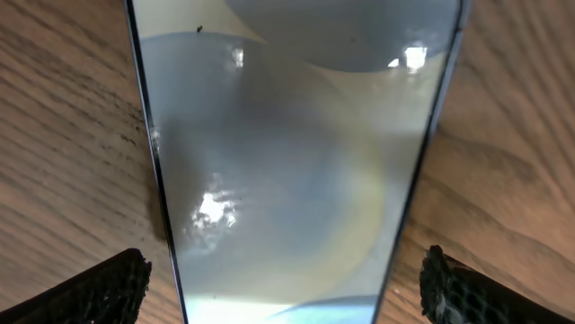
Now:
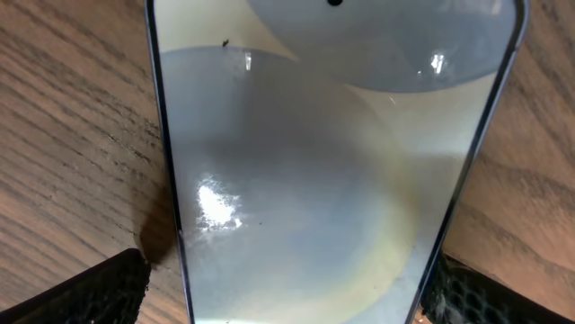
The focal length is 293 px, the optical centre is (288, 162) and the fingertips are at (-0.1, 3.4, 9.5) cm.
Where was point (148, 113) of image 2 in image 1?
[132, 98]
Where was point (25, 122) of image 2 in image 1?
[14, 109]
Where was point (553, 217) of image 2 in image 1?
[511, 187]
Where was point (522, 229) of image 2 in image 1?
[484, 200]
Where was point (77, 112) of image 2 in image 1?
[64, 99]
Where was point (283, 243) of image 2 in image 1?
[263, 217]
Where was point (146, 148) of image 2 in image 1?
[132, 131]
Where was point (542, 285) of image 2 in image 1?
[505, 253]
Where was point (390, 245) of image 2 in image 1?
[362, 217]
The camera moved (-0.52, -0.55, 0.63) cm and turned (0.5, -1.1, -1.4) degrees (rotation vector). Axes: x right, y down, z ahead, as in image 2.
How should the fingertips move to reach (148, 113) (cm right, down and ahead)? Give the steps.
Match in image 1: (132, 98)
Lens distortion: small
Corrected for the turn = (132, 98) rotated by (-0.5, 1.1, 1.4) degrees = (141, 98)
Disparity in y = 98 - 113 = -15 px
Pixels from centre = 98 - 162 = -64 px
Depth = (focal length · move down - pixels from centre · move ahead) / disparity = (293 · (-0.55) - (-64) · 0.63) / (-15) = (-161.15 - (-40.32)) / (-15) = -120.83 / (-15) = 8.1 cm
Right of the camera = (x - centre x) · depth / focal length = (148 - 288) · 8.1 / 293 = -3.9 cm
Down from the camera = (y - centre y) · depth / focal length = (113 - 162) · 8.1 / 293 = -1.4 cm
Offset = (right, down, depth) - fingertips = (-3.9, -1.4, 8.1) - (-0.1, 3.4, 9.5) = (-3.8, -4.8, -1.4) cm
Would closing now pinch that exact spot? no
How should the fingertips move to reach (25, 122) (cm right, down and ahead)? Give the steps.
Match in image 1: (14, 109)
Lens distortion: small
Corrected for the turn = (14, 109) rotated by (-0.5, 1.1, 1.4) degrees = (26, 106)
Disparity in y = 106 - 122 = -16 px
Pixels from centre = 106 - 162 = -56 px
Depth = (focal length · move down - pixels from centre · move ahead) / disparity = (293 · (-0.55) - (-56) · 0.63) / (-16) = (-161.15 - (-35.28)) / (-16) = -125.87 / (-16) = 7.9 cm
Right of the camera = (x - centre x) · depth / focal length = (25 - 288) · 7.9 / 293 = -7.1 cm
Down from the camera = (y - centre y) · depth / focal length = (122 - 162) · 7.9 / 293 = -1.1 cm
Offset = (right, down, depth) - fingertips = (-7.1, -1.1, 7.9) - (-0.1, 3.4, 9.5) = (-7.0, -4.5, -1.6) cm
Would closing now pinch that exact spot? no
